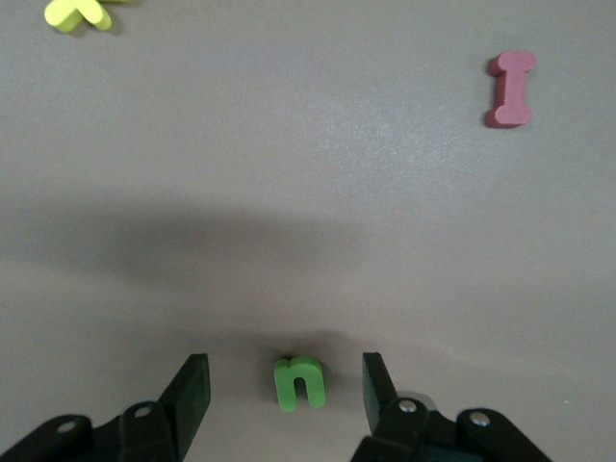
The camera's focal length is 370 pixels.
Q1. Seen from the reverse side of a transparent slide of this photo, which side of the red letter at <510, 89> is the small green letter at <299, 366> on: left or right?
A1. right

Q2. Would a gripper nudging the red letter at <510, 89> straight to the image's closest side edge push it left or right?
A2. right

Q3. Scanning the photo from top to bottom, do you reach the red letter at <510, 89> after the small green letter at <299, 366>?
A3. no

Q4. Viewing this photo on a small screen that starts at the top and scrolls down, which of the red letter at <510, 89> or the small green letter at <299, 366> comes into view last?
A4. the small green letter

